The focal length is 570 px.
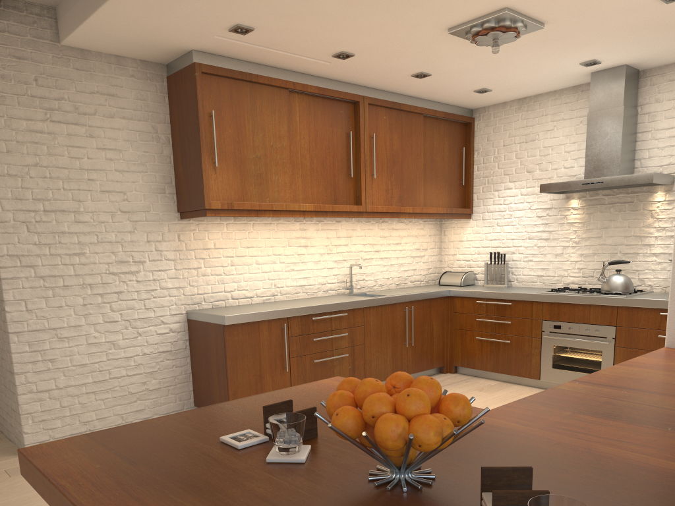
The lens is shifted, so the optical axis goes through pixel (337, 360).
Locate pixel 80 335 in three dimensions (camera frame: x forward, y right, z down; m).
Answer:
(4.26, -1.90, -0.18)

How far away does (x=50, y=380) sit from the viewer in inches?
164

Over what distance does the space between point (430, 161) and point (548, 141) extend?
1165 mm

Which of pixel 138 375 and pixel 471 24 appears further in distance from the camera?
pixel 138 375

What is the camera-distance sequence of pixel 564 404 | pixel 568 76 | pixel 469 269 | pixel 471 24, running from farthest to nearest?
pixel 469 269 > pixel 568 76 > pixel 471 24 > pixel 564 404

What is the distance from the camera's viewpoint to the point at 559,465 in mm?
1290

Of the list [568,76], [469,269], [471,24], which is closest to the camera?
[471,24]

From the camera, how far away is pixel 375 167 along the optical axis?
5.36m

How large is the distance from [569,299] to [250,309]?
281cm

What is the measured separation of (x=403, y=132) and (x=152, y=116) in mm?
2413

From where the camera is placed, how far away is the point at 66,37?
150 inches

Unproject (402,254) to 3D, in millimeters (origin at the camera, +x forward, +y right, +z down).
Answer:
(6426, 726, -1180)

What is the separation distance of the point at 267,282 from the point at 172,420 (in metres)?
3.68

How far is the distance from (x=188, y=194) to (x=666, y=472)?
4.02 metres

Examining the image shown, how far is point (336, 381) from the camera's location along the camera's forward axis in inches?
84.2

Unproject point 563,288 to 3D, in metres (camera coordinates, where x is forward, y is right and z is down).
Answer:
(5.48, 2.15, -0.68)

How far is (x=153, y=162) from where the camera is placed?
444 centimetres

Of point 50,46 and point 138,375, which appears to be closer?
point 50,46

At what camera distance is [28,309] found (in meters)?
4.00

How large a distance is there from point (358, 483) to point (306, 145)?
4.26 metres

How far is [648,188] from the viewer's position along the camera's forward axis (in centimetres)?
505

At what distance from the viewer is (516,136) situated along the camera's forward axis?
591cm

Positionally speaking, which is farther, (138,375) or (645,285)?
(645,285)
